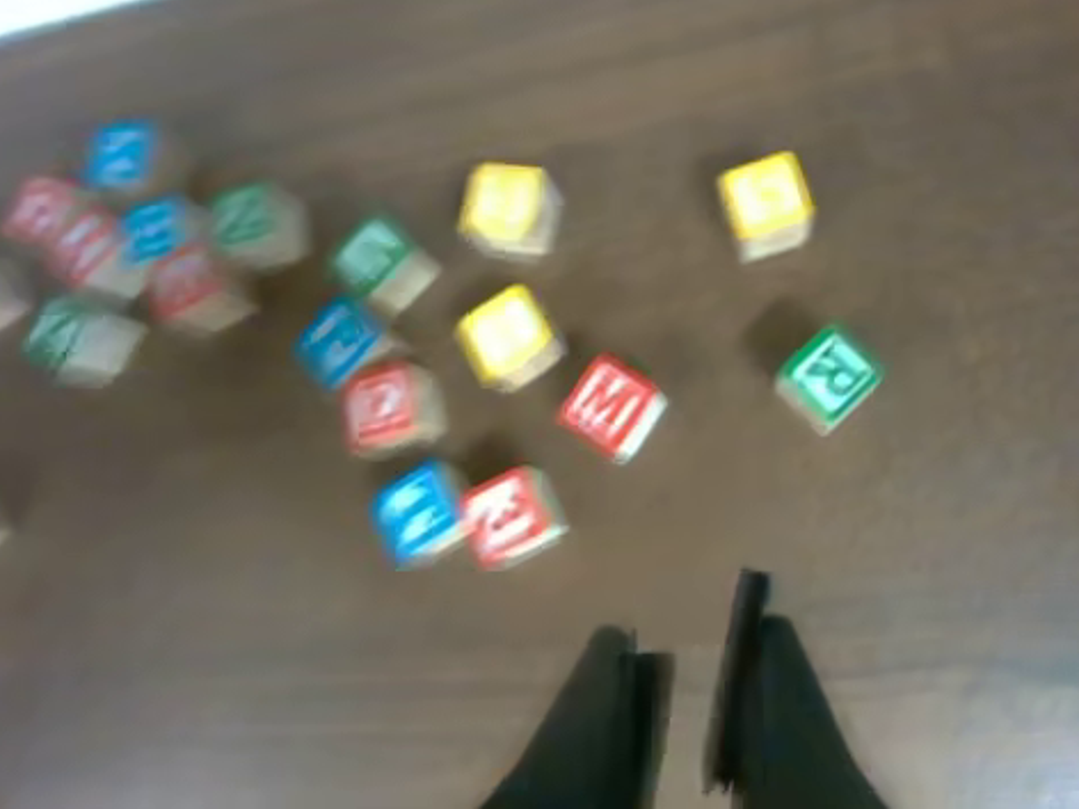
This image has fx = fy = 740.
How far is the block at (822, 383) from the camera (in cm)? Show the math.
Real size ≈ 3.5 cm
Opposite edges: (796, 410), (858, 348)
Size in pixels = √((858 - 796)² + (410 - 348)²) = 88 px
Depth = focal length × real size / size in pixels = 740 × 3.5 / 88 = 29.4 cm
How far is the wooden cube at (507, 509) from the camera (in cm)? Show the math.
Real size ≈ 3.5 cm
Opposite edges: (494, 480), (529, 555)
Size in pixels = √((529 - 494)² + (555 - 480)²) = 83 px
Depth = focal length × real size / size in pixels = 740 × 3.5 / 83 = 31.2 cm
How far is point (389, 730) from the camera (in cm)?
33.2
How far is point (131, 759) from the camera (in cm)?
35.0
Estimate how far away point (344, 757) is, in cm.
33.3
